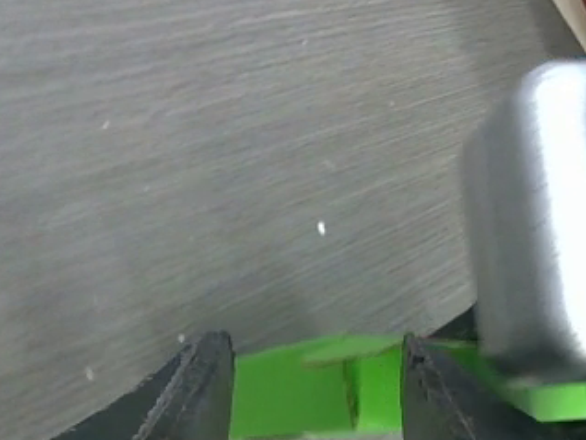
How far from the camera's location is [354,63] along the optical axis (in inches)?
13.33

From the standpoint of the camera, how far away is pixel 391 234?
324 mm

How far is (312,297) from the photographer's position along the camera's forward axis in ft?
0.949

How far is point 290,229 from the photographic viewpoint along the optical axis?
29.1 centimetres

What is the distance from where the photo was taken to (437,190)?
351 millimetres

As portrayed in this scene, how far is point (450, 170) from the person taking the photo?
0.361 metres

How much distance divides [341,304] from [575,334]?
217 millimetres

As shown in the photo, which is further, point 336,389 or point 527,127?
point 336,389

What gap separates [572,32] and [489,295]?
422mm

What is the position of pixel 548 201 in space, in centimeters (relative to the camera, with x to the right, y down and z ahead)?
(3.1, -0.2, 8.6)

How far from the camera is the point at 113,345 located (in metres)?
0.236

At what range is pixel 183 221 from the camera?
0.865ft

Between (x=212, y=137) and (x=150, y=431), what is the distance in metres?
0.198

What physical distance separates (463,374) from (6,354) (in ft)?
0.500

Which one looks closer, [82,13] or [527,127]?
[527,127]

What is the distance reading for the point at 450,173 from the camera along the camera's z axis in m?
0.360

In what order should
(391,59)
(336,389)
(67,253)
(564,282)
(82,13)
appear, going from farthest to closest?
(391,59) > (82,13) > (67,253) > (336,389) > (564,282)

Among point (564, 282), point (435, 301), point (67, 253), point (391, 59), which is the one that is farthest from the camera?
point (391, 59)

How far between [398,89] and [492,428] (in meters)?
0.279

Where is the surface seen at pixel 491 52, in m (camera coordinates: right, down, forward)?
(0.112, -0.094, 0.408)

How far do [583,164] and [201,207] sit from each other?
0.643 ft

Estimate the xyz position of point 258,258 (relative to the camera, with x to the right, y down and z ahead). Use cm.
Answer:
(-1.3, 1.5, 27.9)

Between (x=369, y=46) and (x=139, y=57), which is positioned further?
(x=369, y=46)
